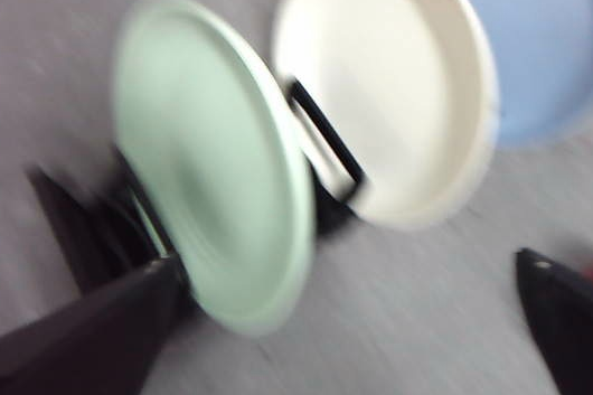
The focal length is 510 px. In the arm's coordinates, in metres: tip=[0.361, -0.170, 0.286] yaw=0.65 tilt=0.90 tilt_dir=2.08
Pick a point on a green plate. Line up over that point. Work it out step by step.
Green plate: pixel (212, 159)
Going straight down, the gripper lands at: (284, 394)
Error right in the image ≈ -0.059 m
Error up in the image ≈ 0.122 m
Image right, in the arm's axes = (cos(yaw), sin(yaw)) = (cos(0.65), sin(0.65)) = (0.796, 0.605)
Image up, in the arm's axes = (-sin(yaw), cos(yaw)) = (-0.605, 0.796)
Move = error right × image right + error up × image up = -0.059 × (0.796, 0.605) + 0.122 × (-0.605, 0.796) = (-0.121, 0.061) m
Goal = tip + move = (0.361, -0.170) + (-0.121, 0.061) = (0.240, -0.109) m
Distance to move = √((-0.121)² + 0.061²) = 0.136 m
Lined up before the move (within 0.02 m)? 0.136 ≥ 0.02, so no
